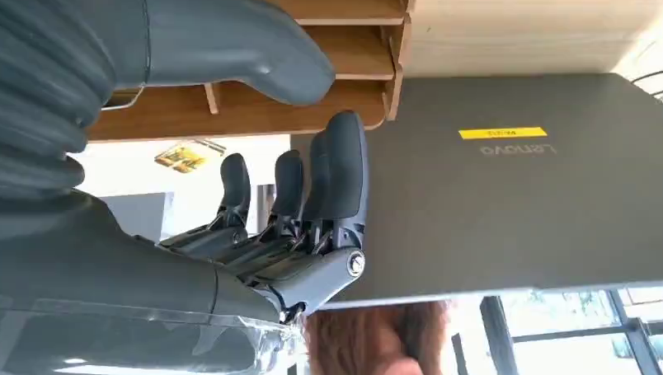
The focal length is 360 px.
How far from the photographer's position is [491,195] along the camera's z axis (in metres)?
0.244

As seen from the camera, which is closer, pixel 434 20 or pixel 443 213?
pixel 443 213

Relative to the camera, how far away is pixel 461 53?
13.61 inches

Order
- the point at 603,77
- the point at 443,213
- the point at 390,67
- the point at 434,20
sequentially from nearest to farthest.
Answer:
1. the point at 390,67
2. the point at 443,213
3. the point at 434,20
4. the point at 603,77

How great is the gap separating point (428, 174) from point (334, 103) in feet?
0.313

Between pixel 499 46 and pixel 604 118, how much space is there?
0.113m

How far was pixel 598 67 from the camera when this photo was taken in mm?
383

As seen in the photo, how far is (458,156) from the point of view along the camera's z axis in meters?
0.276

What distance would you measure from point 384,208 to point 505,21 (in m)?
0.214

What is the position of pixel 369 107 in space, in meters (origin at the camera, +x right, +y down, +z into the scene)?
(0.022, -0.046, 0.206)

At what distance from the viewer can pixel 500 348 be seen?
3.218 metres

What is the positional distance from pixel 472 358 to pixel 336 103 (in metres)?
3.616

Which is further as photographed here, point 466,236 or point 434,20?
point 434,20

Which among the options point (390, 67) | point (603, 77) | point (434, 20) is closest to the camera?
point (390, 67)

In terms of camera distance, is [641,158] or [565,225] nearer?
[565,225]

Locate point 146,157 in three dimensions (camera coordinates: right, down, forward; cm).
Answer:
(-25.5, -4.2, 48.5)

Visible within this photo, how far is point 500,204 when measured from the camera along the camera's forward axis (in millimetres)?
238

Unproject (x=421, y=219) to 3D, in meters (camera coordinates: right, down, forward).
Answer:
(0.057, 0.021, 0.228)

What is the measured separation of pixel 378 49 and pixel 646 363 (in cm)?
445.9

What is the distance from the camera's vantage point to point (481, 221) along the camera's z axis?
22.7cm

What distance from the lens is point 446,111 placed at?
32.3 cm

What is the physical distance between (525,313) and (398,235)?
3922 millimetres

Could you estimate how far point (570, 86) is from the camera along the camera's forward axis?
0.363m
